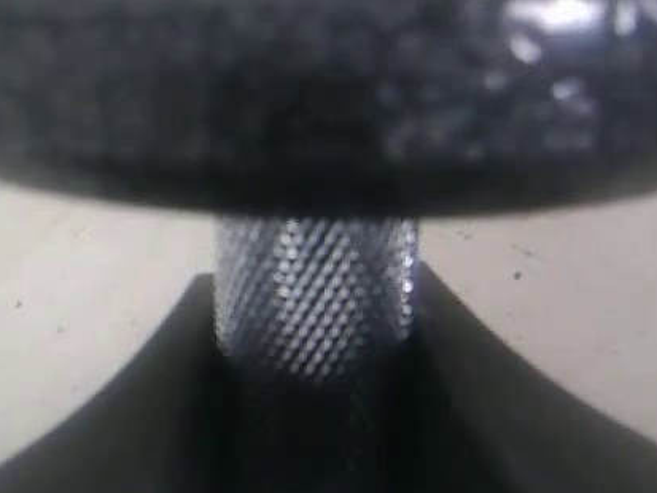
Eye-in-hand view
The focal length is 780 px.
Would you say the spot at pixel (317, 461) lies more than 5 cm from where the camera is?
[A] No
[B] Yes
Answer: [B]
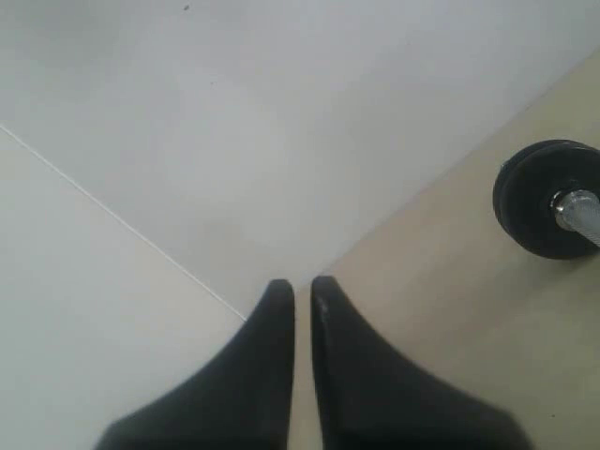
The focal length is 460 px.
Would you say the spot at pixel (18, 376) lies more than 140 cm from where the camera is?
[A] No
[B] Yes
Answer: [A]
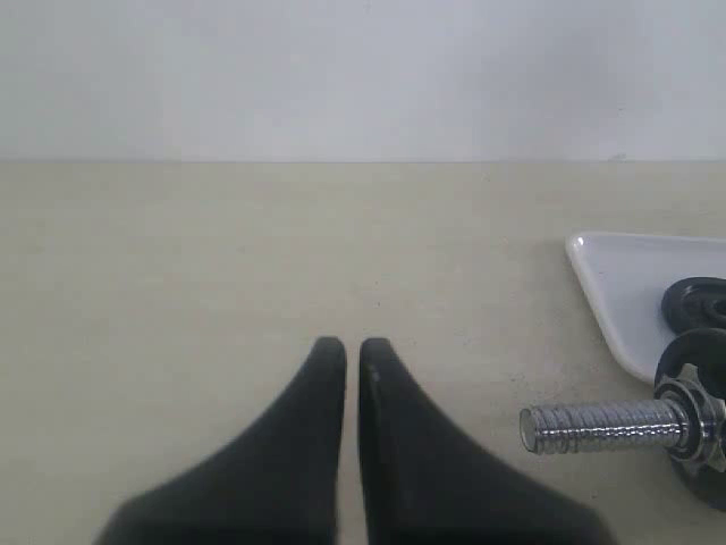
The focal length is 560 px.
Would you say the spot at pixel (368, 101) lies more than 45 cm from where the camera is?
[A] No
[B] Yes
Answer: [B]
